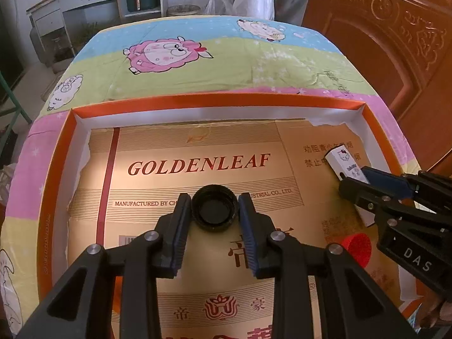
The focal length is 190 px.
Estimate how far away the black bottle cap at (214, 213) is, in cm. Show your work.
Real span ≈ 3.0 cm
Edges: (214, 184), (214, 232)
Apparent span = 232 − 184 = 48 px
Depth = focal length × real span / apparent span = 190 × 3.0 / 48 = 11.9 cm
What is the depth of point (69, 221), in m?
0.107
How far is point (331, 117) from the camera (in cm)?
17.9
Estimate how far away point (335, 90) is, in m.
0.232
